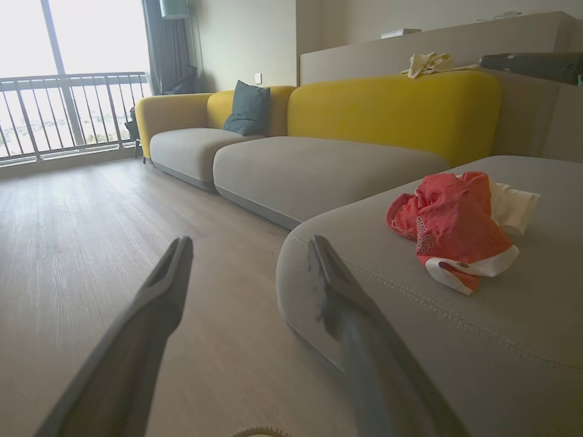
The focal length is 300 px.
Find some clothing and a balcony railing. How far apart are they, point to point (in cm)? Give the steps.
Clothing: at (439, 216), depth ~ 43.3 cm
Balcony railing: at (32, 117), depth ~ 274.0 cm
Difference across the image ~ 255.1 cm
Depth difference = 274.0 - 43.3 = 230.7 cm
Total distance = sqrt(difference across the image**2 + depth difference**2) = sqrt(255.1**2 + 230.7**2) = 343.9 cm
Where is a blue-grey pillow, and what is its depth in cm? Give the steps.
Location: (248, 119)
Opposite edges: (242, 134), (258, 86)
Size in pixels = sqrt((258 - 242)**2 + (134 - 86)**2) = 51 px
True size ~ 31.9 cm
Depth = focal length * true size / size in pixels = 300 * 31.9 / 51 = 187.6 cm
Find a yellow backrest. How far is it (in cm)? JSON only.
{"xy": [429, 113], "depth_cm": 119.1}
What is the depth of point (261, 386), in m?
0.682
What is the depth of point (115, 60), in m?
3.015
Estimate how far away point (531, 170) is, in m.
0.847
